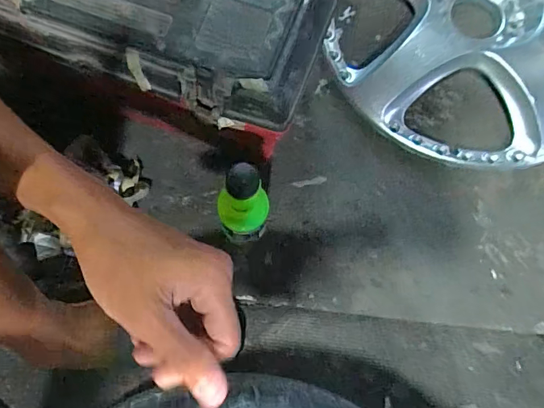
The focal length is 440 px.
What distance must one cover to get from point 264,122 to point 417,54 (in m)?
0.273

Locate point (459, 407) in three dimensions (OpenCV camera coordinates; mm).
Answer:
(221, 241, 537)

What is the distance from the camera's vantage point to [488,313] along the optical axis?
0.564 meters

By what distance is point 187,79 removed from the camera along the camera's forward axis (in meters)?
0.412

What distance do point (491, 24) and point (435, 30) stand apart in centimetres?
16.7

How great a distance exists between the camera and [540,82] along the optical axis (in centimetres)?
60.5

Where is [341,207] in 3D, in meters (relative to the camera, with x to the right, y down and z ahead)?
(0.090, 0.005, 0.586)

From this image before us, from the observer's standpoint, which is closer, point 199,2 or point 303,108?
point 199,2

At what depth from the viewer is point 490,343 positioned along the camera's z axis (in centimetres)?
55.6

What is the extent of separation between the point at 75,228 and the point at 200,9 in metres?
0.253

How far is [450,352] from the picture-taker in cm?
55.3

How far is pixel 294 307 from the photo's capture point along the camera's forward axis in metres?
0.553

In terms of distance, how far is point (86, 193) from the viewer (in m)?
0.257

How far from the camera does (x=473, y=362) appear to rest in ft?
1.805

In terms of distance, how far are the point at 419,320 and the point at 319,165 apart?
0.232 meters

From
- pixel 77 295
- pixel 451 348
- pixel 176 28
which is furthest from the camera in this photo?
pixel 451 348

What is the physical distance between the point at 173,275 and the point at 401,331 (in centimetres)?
38.8

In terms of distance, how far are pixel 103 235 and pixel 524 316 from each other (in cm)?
53.3

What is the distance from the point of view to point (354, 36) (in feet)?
2.124

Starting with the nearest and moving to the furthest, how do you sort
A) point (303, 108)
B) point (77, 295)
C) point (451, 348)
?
1. point (77, 295)
2. point (451, 348)
3. point (303, 108)

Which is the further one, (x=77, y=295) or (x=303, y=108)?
(x=303, y=108)

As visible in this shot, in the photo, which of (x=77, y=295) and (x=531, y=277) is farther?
(x=531, y=277)

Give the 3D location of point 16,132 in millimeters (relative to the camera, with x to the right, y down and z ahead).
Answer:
(-166, -47, 275)
